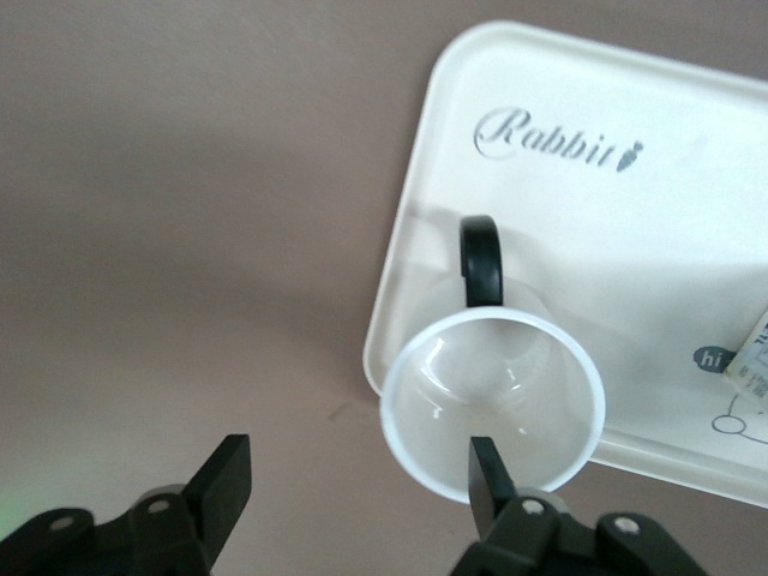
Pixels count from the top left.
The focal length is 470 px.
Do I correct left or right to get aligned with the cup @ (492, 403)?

right

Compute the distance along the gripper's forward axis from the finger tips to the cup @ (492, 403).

11.5 cm

